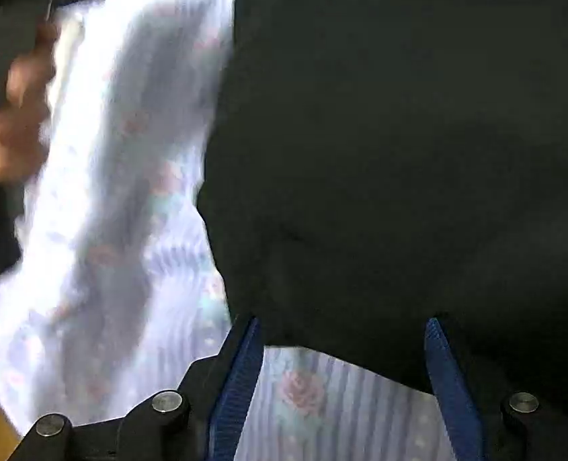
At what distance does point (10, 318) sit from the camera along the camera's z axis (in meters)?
0.33

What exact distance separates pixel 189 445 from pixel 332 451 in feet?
0.31

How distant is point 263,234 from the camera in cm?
16.6

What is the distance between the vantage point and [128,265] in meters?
0.25

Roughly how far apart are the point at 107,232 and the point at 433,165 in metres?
0.23

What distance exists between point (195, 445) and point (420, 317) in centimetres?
8.3

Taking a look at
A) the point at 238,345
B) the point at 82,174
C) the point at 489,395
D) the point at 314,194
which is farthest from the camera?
the point at 82,174

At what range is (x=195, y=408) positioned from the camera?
0.253 ft

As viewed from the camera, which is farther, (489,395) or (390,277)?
(390,277)

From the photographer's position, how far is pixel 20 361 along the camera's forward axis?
12.06 inches

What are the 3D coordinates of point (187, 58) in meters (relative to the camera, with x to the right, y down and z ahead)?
(-0.069, -0.117, 0.265)

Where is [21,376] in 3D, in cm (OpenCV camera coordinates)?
(-24.0, 13.1, 30.1)

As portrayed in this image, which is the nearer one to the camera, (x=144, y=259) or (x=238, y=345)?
(x=238, y=345)

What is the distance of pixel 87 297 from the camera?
27.3 centimetres

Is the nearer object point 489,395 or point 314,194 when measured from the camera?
point 489,395

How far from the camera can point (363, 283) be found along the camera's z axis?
0.449 ft

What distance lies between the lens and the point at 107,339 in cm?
25.0

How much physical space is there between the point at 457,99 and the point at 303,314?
93 millimetres

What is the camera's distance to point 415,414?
12.8cm

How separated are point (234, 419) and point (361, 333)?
6.5 cm

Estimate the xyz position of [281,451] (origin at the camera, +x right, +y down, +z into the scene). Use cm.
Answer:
(-0.3, 9.2, 15.5)

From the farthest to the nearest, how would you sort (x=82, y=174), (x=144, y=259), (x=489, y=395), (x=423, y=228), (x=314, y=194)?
(x=82, y=174) > (x=144, y=259) > (x=314, y=194) > (x=423, y=228) > (x=489, y=395)
